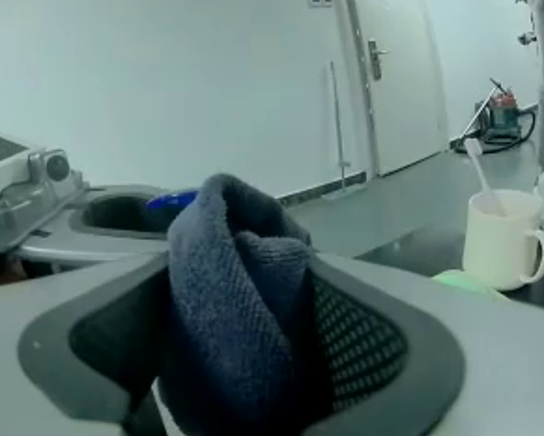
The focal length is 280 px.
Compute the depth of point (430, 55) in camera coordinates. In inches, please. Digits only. 84.9
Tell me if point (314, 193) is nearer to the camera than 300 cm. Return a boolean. true
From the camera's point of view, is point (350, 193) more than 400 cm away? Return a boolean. false
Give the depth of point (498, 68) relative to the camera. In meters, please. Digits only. 2.563
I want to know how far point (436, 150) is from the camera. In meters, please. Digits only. 2.495
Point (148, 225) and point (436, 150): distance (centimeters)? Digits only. 289.5
